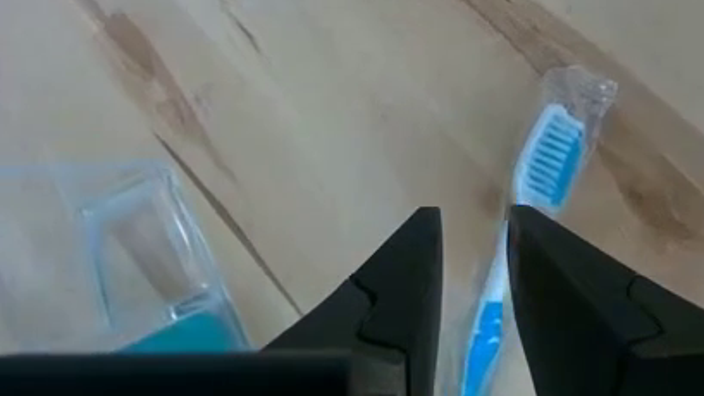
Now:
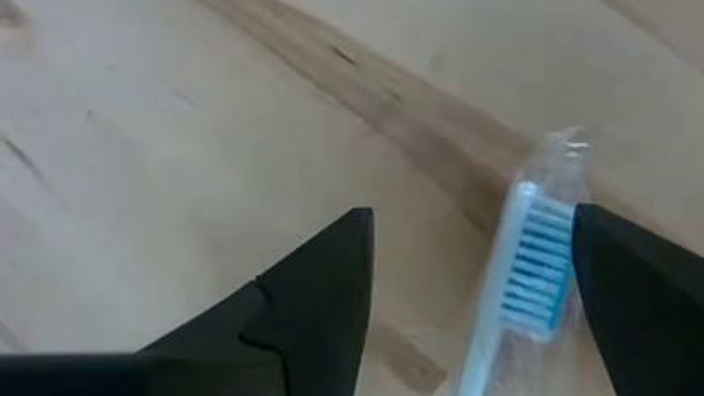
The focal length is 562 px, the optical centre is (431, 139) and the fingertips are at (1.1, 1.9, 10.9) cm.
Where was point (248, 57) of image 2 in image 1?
out of view
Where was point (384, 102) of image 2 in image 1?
[526, 31]
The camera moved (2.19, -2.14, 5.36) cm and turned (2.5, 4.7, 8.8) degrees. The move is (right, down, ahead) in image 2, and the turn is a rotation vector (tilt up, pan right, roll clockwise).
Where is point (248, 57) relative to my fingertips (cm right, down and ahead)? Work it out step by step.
Match in image 1: out of view, so can't triangulate
Estimated depth ≈ 13.8 cm
Right of the camera = (x − centre x) × depth / focal length = (248 − 431) × 13.8 / 562 = -4.5 cm
Down from the camera = (y − centre y) × depth / focal length = (57 − 139) × 13.8 / 562 = -2.0 cm
Offset = (right, down, depth) − fingertips = (-4.5, -2.0, 13.8) − (1.1, 1.9, 10.9) = (-5.6, -3.9, 2.9) cm
Between the fingers? no
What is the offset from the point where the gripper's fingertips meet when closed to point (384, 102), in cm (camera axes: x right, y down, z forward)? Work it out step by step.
Match in image 1: (526, 31)
Lens distortion: small
Without the rotation = (526, 31) rotated by (-2.5, -4.7, -8.8) degrees = (463, 48)
Shift in x = 463 − 384 = 79 px
Pixels from centre = 463 − 431 = 32 px
Depth = (focal length × move right − pixels from centre × move ahead) / shift = (562 × 2.19 − 32 × 5.36) / 79 = (1230.78 − 171.52) / 79 = 1059.26 / 79 = 13.4 cm
Right of the camera = (x − centre x) × depth / focal length = (384 − 431) × 13.4 / 562 = -1.1 cm
Down from the camera = (y − centre y) × depth / focal length = (102 − 139) × 13.4 / 562 = -0.9 cm
Offset = (right, down, depth) − fingertips = (-1.1, -0.9, 13.4) − (1.1, 1.9, 10.9) = (-2.2, -2.8, 2.5) cm
Between the fingers? no
